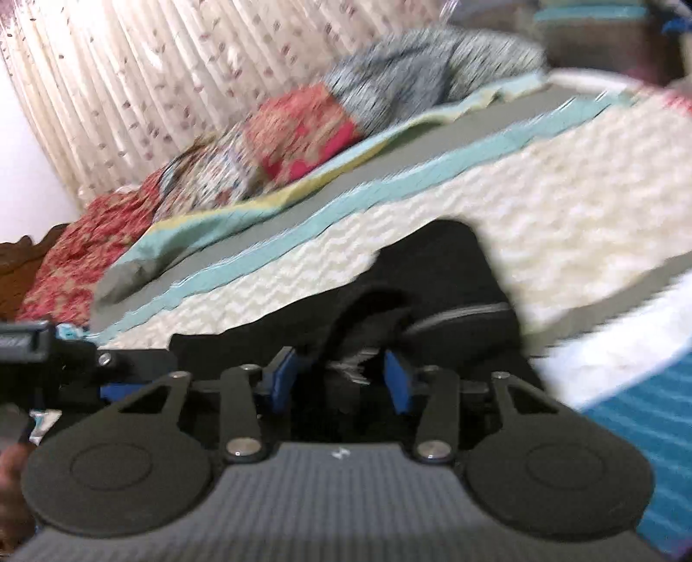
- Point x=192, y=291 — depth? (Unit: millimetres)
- Approximately 507 mm.
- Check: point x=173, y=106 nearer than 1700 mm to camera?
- Yes.
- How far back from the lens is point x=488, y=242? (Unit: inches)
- Approximately 9.3 in.
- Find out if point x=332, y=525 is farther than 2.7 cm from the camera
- Yes.
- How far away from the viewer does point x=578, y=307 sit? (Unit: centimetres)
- Approximately 14.8 cm.
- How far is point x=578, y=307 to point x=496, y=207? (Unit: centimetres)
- Approximately 14.3 cm.
